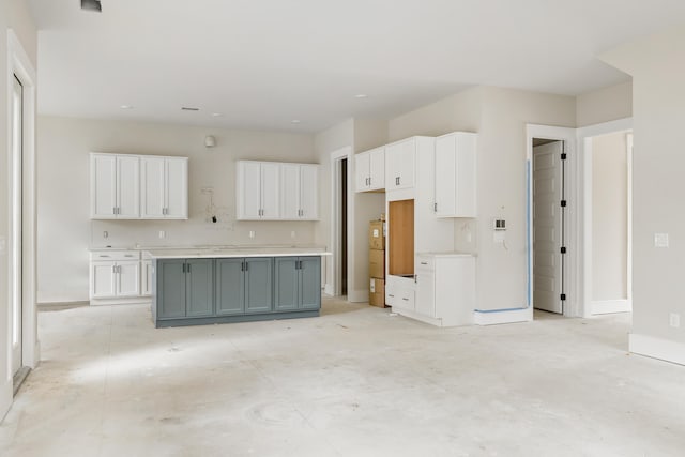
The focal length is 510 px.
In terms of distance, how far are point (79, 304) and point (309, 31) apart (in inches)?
230

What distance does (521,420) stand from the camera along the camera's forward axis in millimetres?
3121

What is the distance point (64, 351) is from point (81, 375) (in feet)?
3.27

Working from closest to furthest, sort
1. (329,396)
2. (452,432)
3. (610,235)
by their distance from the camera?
(452,432)
(329,396)
(610,235)

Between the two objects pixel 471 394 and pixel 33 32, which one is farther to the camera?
pixel 33 32

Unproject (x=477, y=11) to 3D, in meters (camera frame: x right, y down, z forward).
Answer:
(1.10, -1.76, 4.11)

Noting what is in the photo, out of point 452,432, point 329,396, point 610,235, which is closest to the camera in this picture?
point 452,432

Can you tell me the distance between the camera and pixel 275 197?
9.04 metres

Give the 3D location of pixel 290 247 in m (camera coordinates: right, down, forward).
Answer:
(-0.96, 0.36, 9.40)

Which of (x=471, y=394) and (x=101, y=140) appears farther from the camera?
(x=101, y=140)

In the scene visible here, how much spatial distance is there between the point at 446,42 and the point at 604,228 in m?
3.74

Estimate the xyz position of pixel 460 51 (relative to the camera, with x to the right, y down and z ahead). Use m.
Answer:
(1.18, -1.76, 5.05)

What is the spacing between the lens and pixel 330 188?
8.95 meters

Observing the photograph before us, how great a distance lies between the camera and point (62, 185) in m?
8.00

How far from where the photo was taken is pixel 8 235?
10.9 feet

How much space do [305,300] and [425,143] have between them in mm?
2521

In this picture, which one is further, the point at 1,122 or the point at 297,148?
the point at 297,148

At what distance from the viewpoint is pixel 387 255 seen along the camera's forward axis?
7.02m

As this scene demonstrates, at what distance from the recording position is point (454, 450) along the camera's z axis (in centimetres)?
270

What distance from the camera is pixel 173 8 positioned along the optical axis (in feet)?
13.2

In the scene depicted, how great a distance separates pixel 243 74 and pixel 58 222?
14.3ft

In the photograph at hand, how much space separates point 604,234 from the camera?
686 centimetres

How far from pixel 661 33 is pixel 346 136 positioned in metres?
4.63
